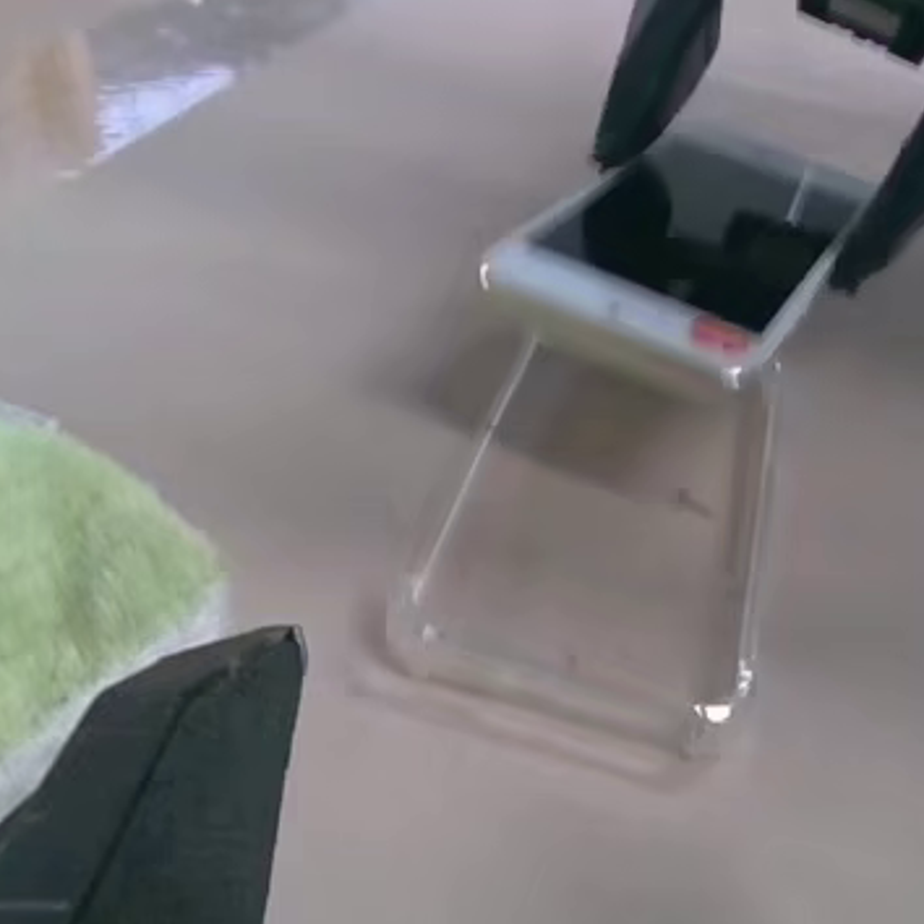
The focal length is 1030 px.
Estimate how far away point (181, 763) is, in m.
0.07
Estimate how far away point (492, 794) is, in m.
0.14
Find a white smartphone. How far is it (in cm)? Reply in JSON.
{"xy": [713, 285], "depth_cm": 19.8}
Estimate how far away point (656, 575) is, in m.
0.18
